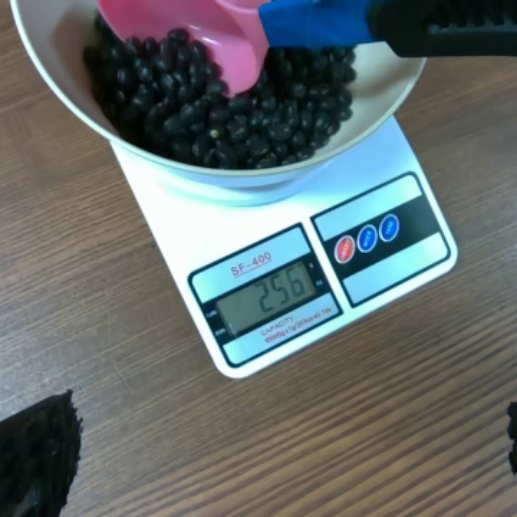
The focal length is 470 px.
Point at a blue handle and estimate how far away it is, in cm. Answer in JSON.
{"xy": [312, 23], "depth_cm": 16.6}
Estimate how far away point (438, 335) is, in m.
0.283
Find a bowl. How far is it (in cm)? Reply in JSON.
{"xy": [53, 20], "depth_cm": 19.5}
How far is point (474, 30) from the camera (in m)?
0.134
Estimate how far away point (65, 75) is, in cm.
19.1
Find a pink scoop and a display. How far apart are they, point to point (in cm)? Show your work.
Pink scoop: at (223, 23), depth ≈ 20.6 cm
Display: at (280, 289), depth ≈ 25.5 cm
Gap in the image plane ≈ 12.3 cm
Depth gap = 25.5 - 20.6 = 4.9 cm
Total distance = √(gap in the image plane² + depth gap²) = √(12.3² + 4.9²) = 13.2 cm
